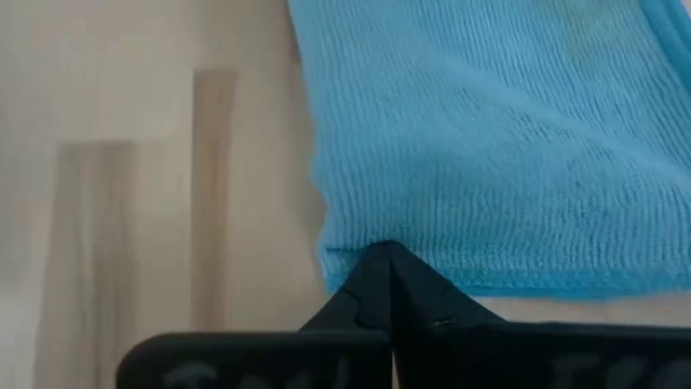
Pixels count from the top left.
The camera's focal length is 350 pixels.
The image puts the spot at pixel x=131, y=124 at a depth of 0.113 m.
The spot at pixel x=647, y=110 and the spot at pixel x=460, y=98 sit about 0.069 m from each other.
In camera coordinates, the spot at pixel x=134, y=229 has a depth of 0.105 m.
